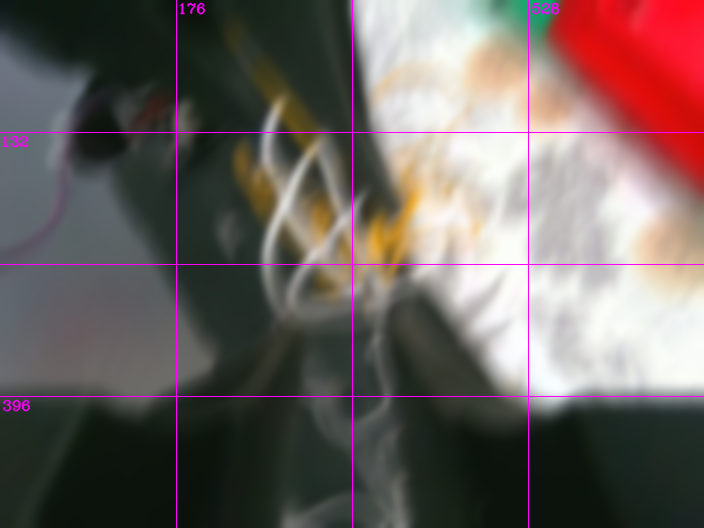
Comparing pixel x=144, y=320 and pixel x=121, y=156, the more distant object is pixel x=121, y=156.
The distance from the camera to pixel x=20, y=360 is 34.6 centimeters.
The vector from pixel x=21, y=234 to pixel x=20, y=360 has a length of 10.9 centimeters.
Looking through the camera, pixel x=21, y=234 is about 37.2 centimeters away.
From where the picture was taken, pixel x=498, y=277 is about 24.0 centimeters away.
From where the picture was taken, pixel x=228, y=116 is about 9.5 centimeters away.
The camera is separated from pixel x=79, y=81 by 38.7 centimeters.
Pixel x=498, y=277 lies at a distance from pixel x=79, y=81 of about 40.0 centimeters.
